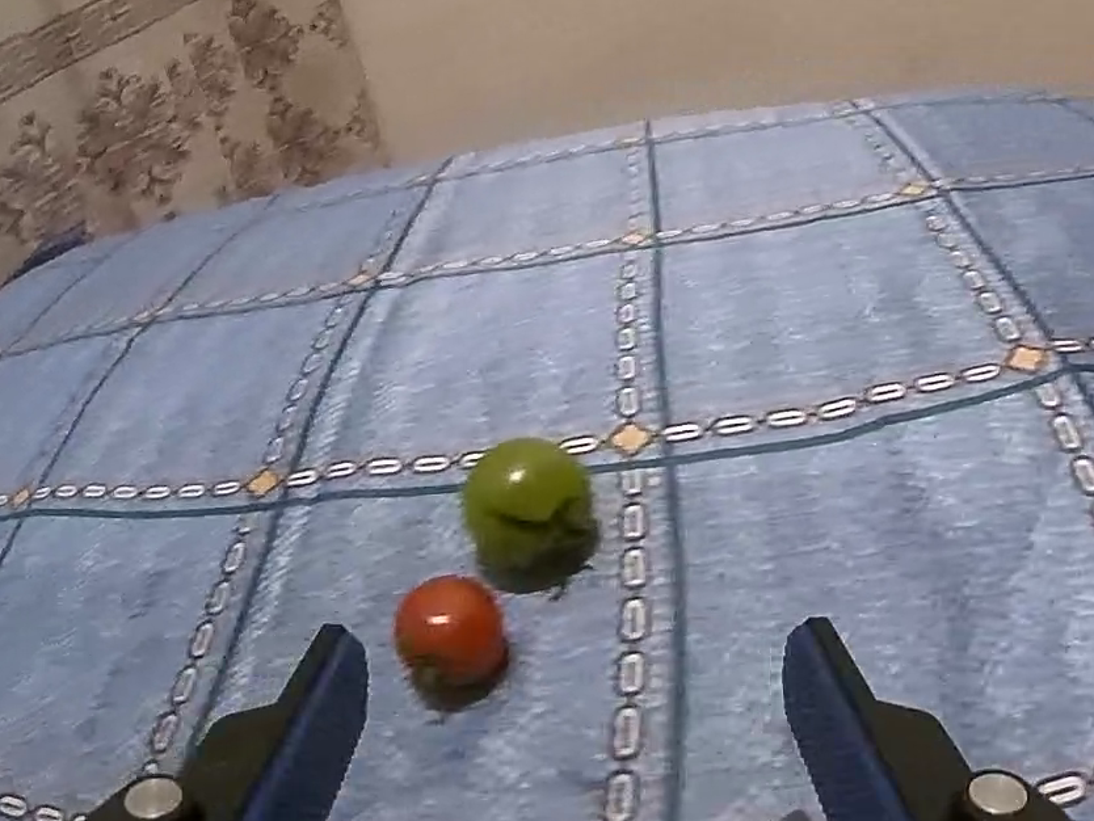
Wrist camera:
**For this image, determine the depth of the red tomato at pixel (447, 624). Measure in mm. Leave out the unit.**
178

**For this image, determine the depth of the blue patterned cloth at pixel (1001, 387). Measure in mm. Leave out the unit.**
216

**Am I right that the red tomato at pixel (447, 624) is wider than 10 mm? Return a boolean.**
true

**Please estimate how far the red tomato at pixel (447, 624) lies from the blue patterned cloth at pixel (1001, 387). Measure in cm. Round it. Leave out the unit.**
17

